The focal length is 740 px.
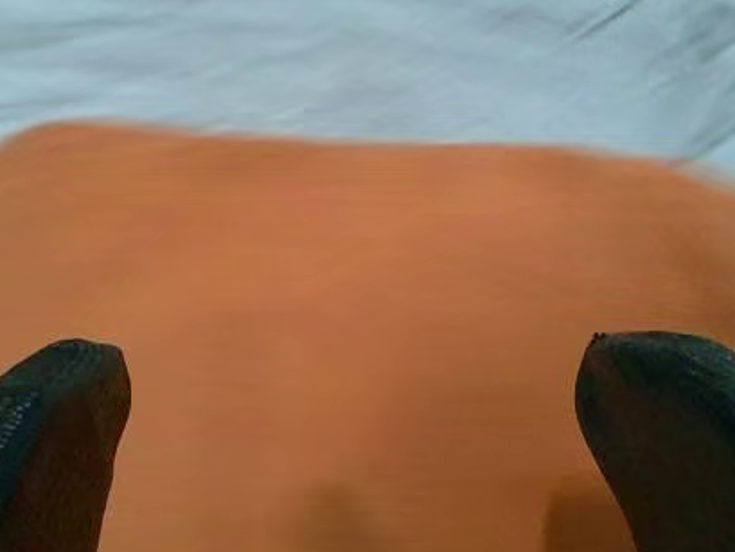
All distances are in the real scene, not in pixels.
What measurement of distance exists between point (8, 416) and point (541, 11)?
0.671 meters

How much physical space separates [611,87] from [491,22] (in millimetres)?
140

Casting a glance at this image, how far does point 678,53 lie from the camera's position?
0.591 meters

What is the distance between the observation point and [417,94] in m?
0.581

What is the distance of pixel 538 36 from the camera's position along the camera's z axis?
0.639 m

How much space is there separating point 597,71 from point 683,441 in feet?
1.845

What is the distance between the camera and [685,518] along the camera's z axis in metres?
0.080

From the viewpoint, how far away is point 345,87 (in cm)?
59.4

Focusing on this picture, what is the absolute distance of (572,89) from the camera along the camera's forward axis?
0.576 m

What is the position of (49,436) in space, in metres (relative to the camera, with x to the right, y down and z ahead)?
(-0.032, 0.016, 0.071)

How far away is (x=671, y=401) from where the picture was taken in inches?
3.28

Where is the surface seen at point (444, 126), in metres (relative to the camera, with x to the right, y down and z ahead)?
(0.056, -0.110, 0.549)

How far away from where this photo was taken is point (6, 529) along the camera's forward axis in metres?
0.061

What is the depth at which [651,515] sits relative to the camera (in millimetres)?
87

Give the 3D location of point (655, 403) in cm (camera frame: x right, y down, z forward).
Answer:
(3.3, 1.5, 8.7)
